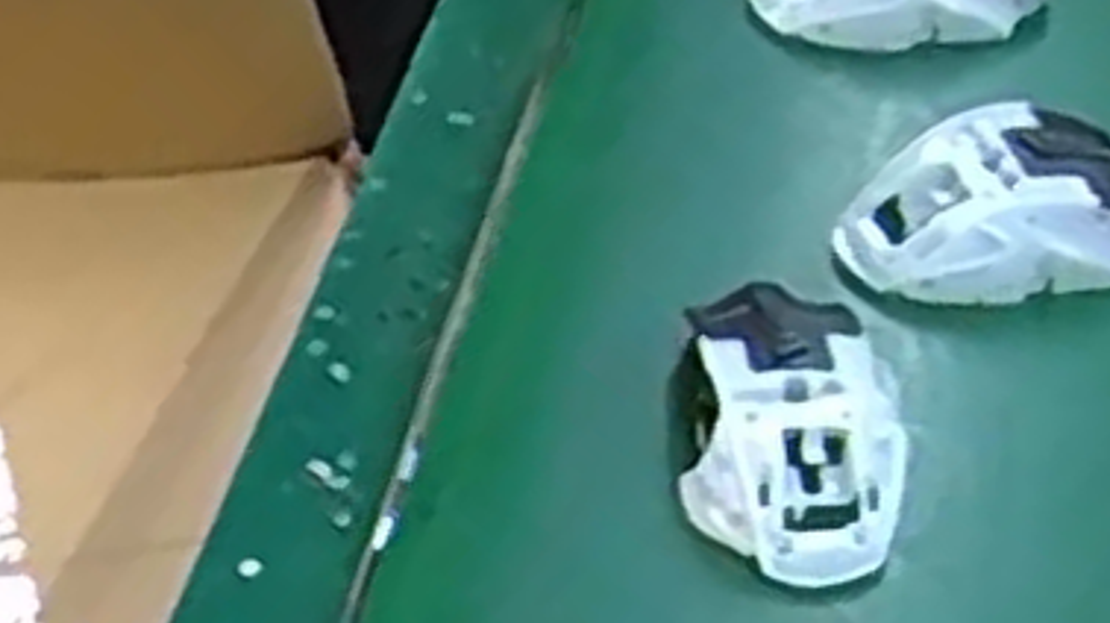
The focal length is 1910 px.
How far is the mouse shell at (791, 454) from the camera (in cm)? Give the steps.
Opposite edges: (784, 287), (784, 587)
Real size ≈ 9.2 cm
Size in the image = 587 − 287 = 300 px
Depth = focal length × real size / size in the image = 1910 × 9.2 / 300 = 58.6 cm
